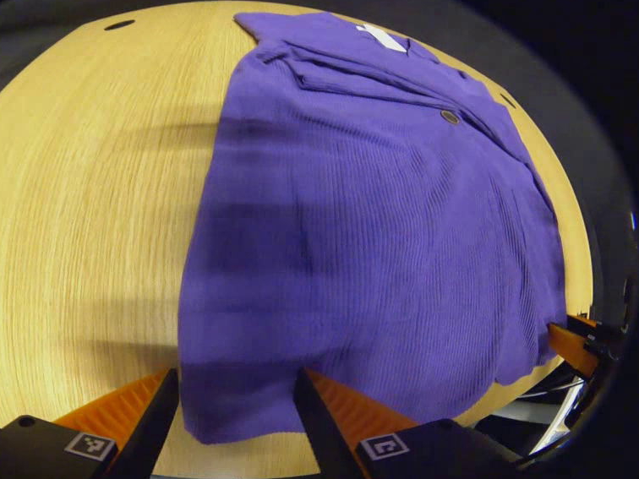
please estimate depth for the surface at 193,218
=> 5.7 in
please estimate depth for the surface at 439,333
=> 6.5 in
please estimate depth for the surface at 335,267
=> 6.1 in
